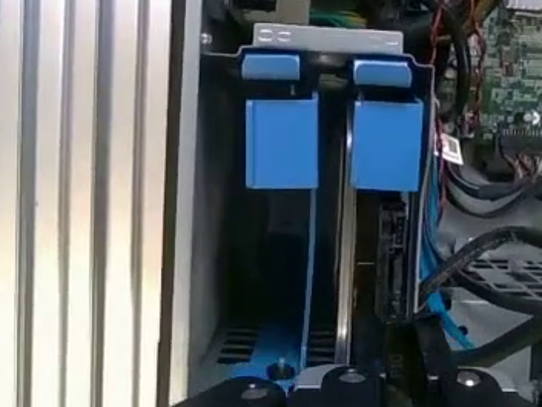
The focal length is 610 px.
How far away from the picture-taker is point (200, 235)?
0.641 feet

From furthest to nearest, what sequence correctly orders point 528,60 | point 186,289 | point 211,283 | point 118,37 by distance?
point 118,37 → point 528,60 → point 211,283 → point 186,289

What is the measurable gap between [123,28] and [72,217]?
0.104 m

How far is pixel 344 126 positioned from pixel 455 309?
0.097m

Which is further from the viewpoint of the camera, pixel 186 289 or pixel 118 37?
pixel 118 37

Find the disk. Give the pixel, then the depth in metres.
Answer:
(347,237), 0.187 metres

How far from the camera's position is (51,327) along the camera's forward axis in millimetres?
344

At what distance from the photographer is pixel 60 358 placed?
34.6 centimetres

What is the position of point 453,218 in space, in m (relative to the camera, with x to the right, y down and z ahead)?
(0.100, 0.009, 0.326)

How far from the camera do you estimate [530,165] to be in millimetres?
304

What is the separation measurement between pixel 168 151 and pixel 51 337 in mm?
212

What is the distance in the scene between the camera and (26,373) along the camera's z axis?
34.7cm

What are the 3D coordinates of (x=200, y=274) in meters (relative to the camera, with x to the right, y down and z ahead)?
(-0.023, 0.023, 0.211)

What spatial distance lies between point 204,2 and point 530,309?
0.161 m

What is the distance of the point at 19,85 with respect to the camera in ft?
1.092

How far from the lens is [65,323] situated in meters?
0.344

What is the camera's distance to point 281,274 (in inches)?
12.55

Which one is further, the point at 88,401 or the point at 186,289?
the point at 88,401
